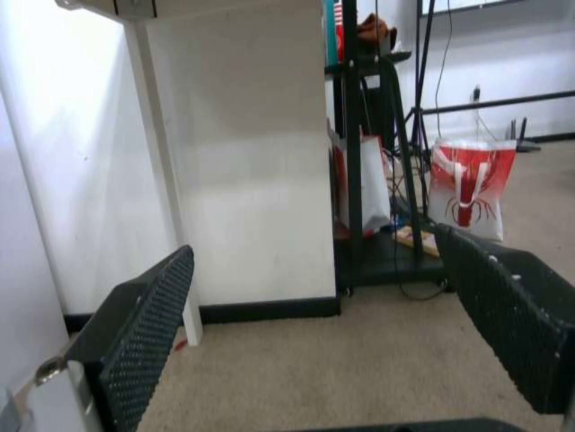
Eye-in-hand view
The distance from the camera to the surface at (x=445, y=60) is 264.9 cm.
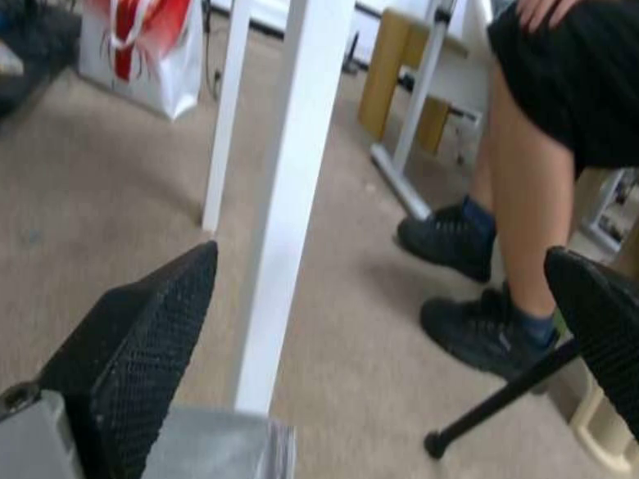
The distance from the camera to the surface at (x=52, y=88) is 112.3 cm.
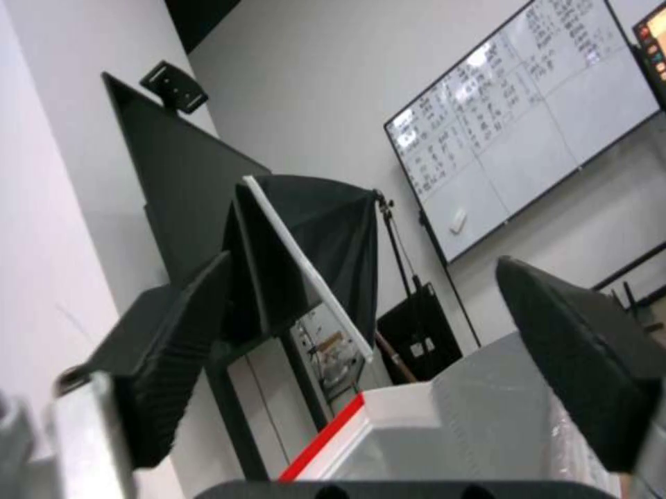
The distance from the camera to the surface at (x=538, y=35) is 217.9 cm.
